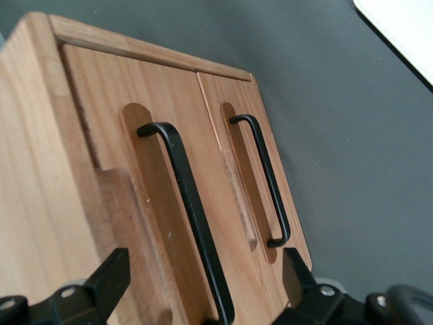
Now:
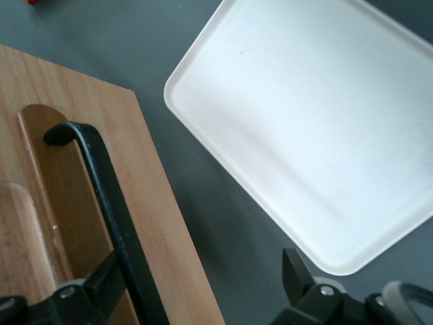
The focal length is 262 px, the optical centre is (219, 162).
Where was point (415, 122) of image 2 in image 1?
out of view
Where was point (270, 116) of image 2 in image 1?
out of view
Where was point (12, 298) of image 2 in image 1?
on the gripper
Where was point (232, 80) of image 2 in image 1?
out of view
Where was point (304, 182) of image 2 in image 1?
out of view
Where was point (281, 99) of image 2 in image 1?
out of view
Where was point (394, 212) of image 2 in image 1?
out of view
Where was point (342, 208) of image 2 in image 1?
out of view
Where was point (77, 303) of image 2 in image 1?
on the gripper
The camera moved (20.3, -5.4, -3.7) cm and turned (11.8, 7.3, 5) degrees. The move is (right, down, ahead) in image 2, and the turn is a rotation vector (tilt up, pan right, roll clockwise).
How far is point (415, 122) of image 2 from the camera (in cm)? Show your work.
In image 1: out of view, so can't triangulate
Estimated depth ≈ 29.2 cm
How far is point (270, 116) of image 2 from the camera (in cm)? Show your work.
In image 1: out of view, so can't triangulate
Estimated depth ≈ 35.9 cm
